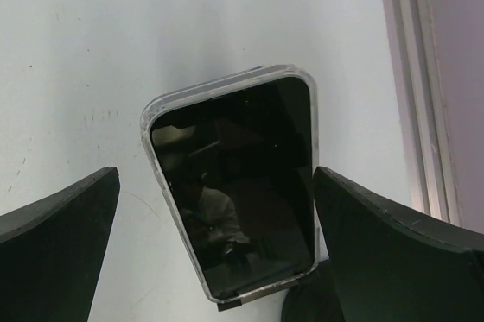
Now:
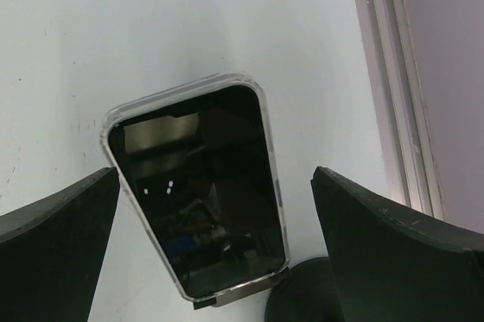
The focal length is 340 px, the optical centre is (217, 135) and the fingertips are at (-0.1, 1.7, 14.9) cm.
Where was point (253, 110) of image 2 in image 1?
[301, 104]
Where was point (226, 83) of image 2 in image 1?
[278, 75]
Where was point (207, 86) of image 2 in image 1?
[257, 78]
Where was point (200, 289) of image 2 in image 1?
[220, 290]
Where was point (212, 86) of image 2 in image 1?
[261, 78]
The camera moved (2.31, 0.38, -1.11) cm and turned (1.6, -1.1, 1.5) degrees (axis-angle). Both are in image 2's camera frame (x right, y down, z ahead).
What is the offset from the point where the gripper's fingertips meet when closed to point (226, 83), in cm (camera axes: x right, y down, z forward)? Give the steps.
Match in image 1: (278, 75)
Lens distortion: small
With the camera's turn undone = (278, 75) rotated by (-1.6, 1.1, -1.5) degrees = (283, 83)
Parallax in x = 283 − 226 = 57 px
Pixels from centre = 283 − 217 = 66 px
Depth = (focal length × move right − pixels from centre × move ahead) / parallax = (340 × 2.31 − 66 × (-1.11)) / 57 = (785.4 − (-73.26)) / 57 = 858.66 / 57 = 15.1 cm
Right of the camera = (x − centre x) × depth / focal length = (226 − 217) × 15.1 / 340 = 0.4 cm
Down from the camera = (y − centre y) × depth / focal length = (83 − 135) × 15.1 / 340 = -2.3 cm
Offset = (right, down, depth) − fingertips = (0.4, -2.3, 15.1) − (-0.1, 1.7, 14.9) = (0.5, -4.0, 0.2) cm
Would the fingertips close on that exact spot? no
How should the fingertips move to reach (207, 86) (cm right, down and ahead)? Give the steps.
Match in image 1: (257, 78)
Lens distortion: small
With the camera's turn undone = (257, 78) rotated by (-1.6, 1.1, -1.5) degrees = (262, 86)
Parallax in x = 262 − 207 = 55 px
Pixels from centre = 262 − 217 = 45 px
Depth = (focal length × move right − pixels from centre × move ahead) / parallax = (340 × 2.31 − 45 × (-1.11)) / 55 = (785.4 − (-49.95)) / 55 = 835.35 / 55 = 15.2 cm
Right of the camera = (x − centre x) × depth / focal length = (207 − 217) × 15.2 / 340 = -0.4 cm
Down from the camera = (y − centre y) × depth / focal length = (86 − 135) × 15.2 / 340 = -2.2 cm
Offset = (right, down, depth) − fingertips = (-0.4, -2.2, 15.2) − (-0.1, 1.7, 14.9) = (-0.3, -3.9, 0.3) cm
Would the fingertips close on that exact spot? no
